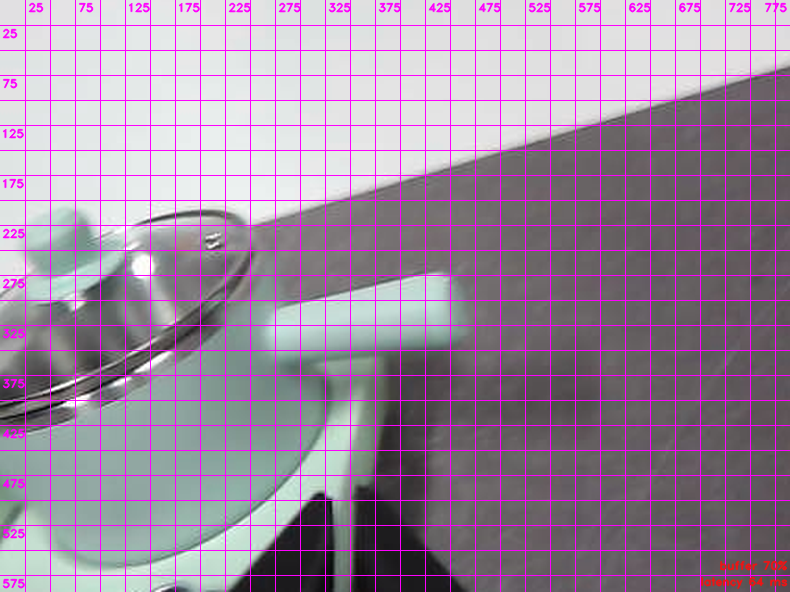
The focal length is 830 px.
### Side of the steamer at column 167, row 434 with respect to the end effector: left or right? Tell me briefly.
Pretty sure it's left.

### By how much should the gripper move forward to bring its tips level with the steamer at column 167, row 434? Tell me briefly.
It's 0.191 m.

